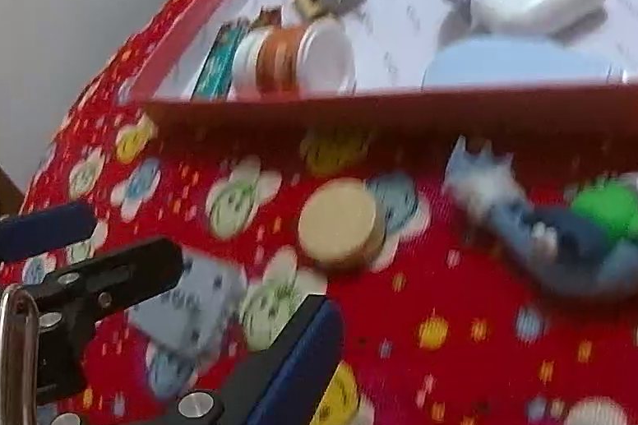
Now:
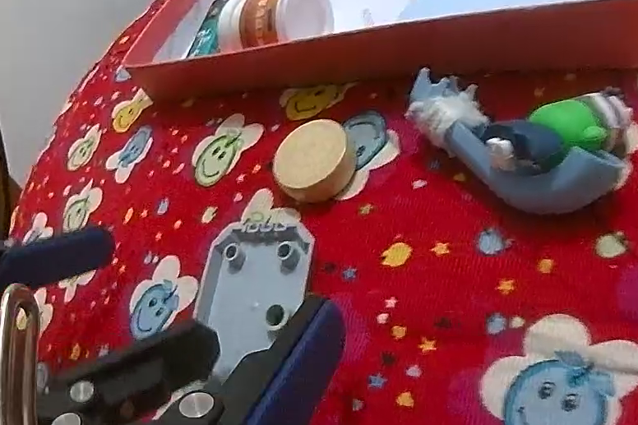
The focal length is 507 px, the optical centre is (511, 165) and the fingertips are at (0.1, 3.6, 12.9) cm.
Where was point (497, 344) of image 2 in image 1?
out of view
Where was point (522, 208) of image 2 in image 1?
[562, 293]
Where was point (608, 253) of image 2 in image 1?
out of view
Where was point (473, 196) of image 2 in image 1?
[511, 275]
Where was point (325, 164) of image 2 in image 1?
[354, 234]
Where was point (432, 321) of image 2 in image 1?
[471, 404]
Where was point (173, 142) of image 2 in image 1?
[183, 181]
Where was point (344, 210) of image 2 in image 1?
[375, 281]
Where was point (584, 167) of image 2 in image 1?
[627, 258]
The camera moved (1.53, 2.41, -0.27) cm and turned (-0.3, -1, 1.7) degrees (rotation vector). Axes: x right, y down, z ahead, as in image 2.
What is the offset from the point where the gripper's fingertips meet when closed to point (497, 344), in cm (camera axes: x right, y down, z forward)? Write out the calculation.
In image 1: out of view, so can't triangulate
Estimated depth ≈ 12.9 cm
Right of the camera ≈ -0.4 cm
Down from the camera ≈ 4.8 cm
Offset = (right, down, depth) − fingertips = (-0.4, 4.8, 12.9) − (0.1, 3.6, 12.9) = (-0.5, 1.2, 0.0) cm
Between the fingers? maybe
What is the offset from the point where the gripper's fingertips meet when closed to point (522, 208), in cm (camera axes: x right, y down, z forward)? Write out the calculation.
In image 1: (562, 293)
Lens distortion: small
Corrected for the turn = (562, 293) rotated by (0.3, 1, -1.7) degrees = (575, 289)
Parallax in y = 289 − 208 = 81 px
Pixels from centre = 289 − 165 = 124 px
Depth = (focal length × move down − pixels from centre × move ahead) / parallax = (507 × 2.41 − 124 × (-0.27)) / 81 = (1221.87 − (-33.48)) / 81 = 1255.35 / 81 = 15.5 cm
Right of the camera = (x − centre x) × depth / focal length = (522 − 511) × 15.5 / 507 = 0.3 cm
Down from the camera = (y − centre y) × depth / focal length = (208 − 165) × 15.5 / 507 = 1.3 cm
Offset = (right, down, depth) − fingertips = (0.3, 1.3, 15.5) − (0.1, 3.6, 12.9) = (0.2, -2.3, 2.6) cm
Between the fingers? no
